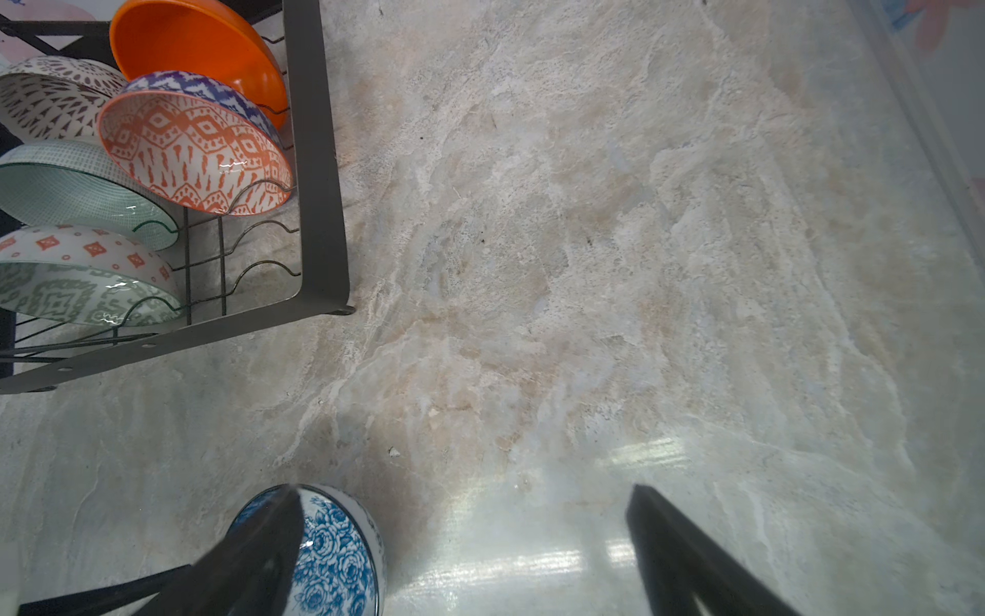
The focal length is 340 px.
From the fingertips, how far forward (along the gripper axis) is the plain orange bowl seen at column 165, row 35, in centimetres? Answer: 26.0
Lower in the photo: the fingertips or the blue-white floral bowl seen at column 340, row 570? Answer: the blue-white floral bowl seen at column 340, row 570
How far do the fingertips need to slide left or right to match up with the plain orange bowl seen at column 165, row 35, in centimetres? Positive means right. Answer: -22.2
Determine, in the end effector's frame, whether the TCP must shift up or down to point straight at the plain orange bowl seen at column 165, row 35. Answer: up
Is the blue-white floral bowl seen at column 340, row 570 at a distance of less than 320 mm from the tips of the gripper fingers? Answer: yes
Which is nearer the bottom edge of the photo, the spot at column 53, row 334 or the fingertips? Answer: the fingertips
